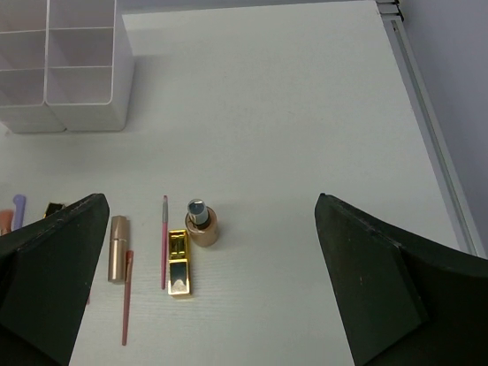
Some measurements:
Question: Is the rose-gold tube located at x=118, y=249 inside a full-height crop that spans from the image's left edge to the gripper?
Answer: yes

Question: On the horizontal interval spanning the centers of the rose-gold tube located at x=118, y=249 and the upright bottle located at x=203, y=224, which end, left or right, is the rose-gold tube located at x=118, y=249 at?
Answer: left

